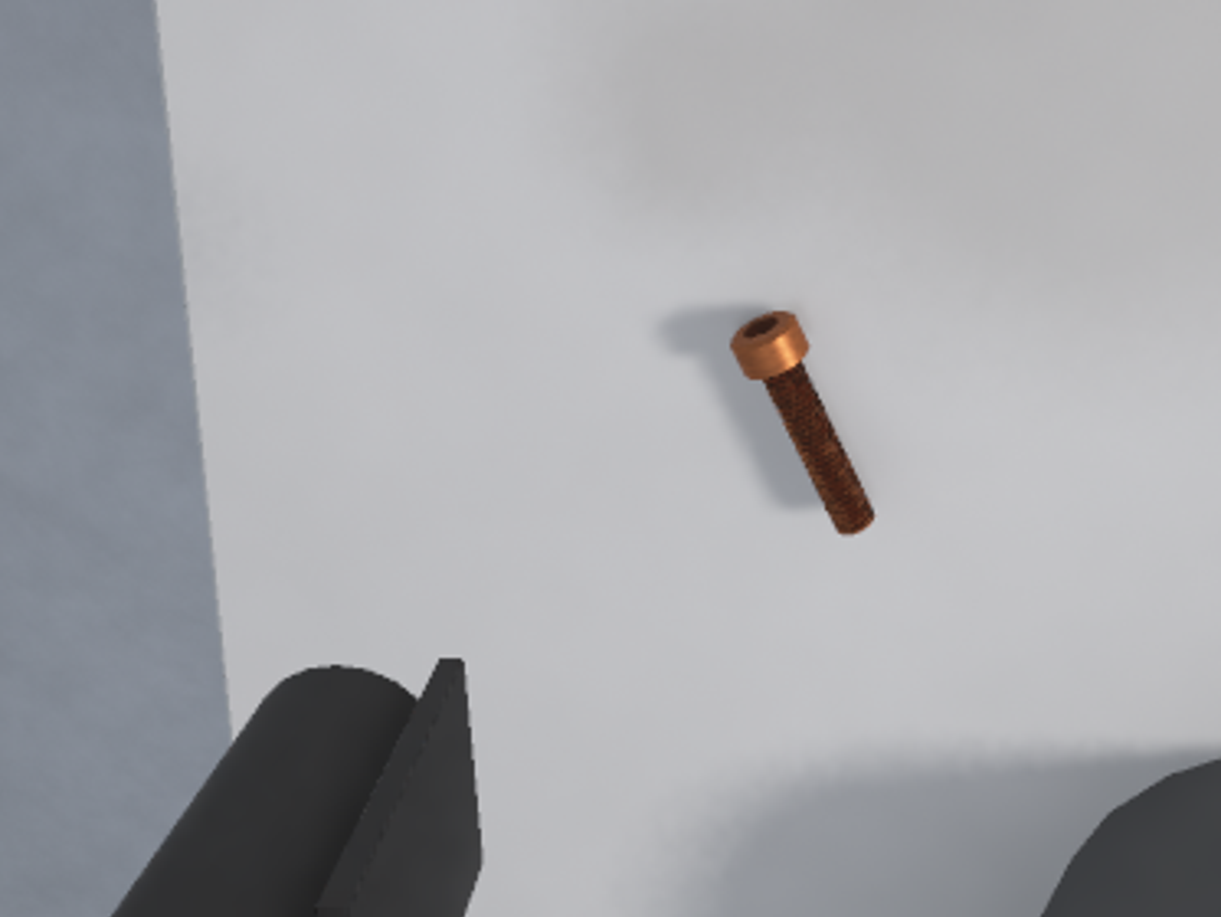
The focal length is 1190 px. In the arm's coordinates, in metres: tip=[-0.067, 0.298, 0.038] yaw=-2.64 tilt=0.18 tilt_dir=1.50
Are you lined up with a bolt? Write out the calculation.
Bolt: pixel (803, 414)
Spot straight below the gripper: (924, 201)
Offset right in the picture ≈ -0.017 m
Offset up in the picture ≈ -0.036 m
Picture right, in the arm's axes = (cos(yaw), sin(yaw)) = (cos(-2.64), sin(-2.64)) = (-0.877, -0.481)
Picture up, in the arm's axes = (-sin(yaw), cos(yaw)) = (0.481, -0.877)
Move = offset right · picture right + offset up · picture up = -0.017 · (-0.877, -0.481) + (-0.036) · (0.481, -0.877) = (-0.002, 0.040) m
Target = tip + move = (-0.067, 0.298) + (-0.002, 0.040) = (-0.069, 0.338) m
Length of the move = √((-0.002)² + 0.040²) = 0.040 m
Lined up (within 0.02 m)? 0.040 ≥ 0.02, so no
